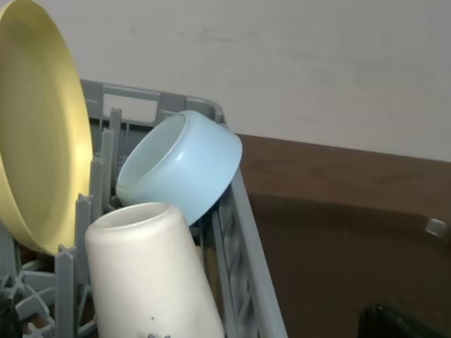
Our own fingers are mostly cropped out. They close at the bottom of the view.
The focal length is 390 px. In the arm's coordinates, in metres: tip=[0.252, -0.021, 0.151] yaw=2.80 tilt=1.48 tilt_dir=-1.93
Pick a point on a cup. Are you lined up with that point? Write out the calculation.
Cup: at (150, 287)
Going straight down, the gripper lands: below the image
Offset right in the image ~ -0.005 m
Offset up in the image ~ 0.077 m
Image right, in the arm's axes = (cos(yaw), sin(yaw)) = (cos(2.80), sin(2.80)) = (-0.942, 0.335)
Image up, in the arm's axes = (-sin(yaw), cos(yaw)) = (-0.335, -0.942)
Move = offset right * image right + offset up * image up = -0.005 * (-0.942, 0.335) + 0.077 * (-0.335, -0.942) = (-0.021, -0.074) m
Goal = tip + move = (0.252, -0.021) + (-0.021, -0.074) = (0.231, -0.095) m
Length of the move = sqrt((-0.021)**2 + (-0.074)**2) = 0.077 m
Lined up (within 0.02 m)? 0.077 >= 0.02, so no
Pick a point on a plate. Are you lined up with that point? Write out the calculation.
Plate: at (30, 134)
Going straight down, the gripper lands: below the image
Offset right in the image ~ -0.113 m
Offset up in the image ~ 0.217 m
Image right, in the arm's axes = (cos(yaw), sin(yaw)) = (cos(2.80), sin(2.80)) = (-0.942, 0.335)
Image up, in the arm's axes = (-sin(yaw), cos(yaw)) = (-0.335, -0.942)
Move = offset right * image right + offset up * image up = -0.113 * (-0.942, 0.335) + 0.217 * (-0.335, -0.942) = (0.034, -0.242) m
Goal = tip + move = (0.252, -0.021) + (0.034, -0.242) = (0.286, -0.263) m
Length of the move = sqrt(0.034**2 + (-0.242)**2) = 0.244 m
Lined up (within 0.02 m)? 0.244 >= 0.02, so no
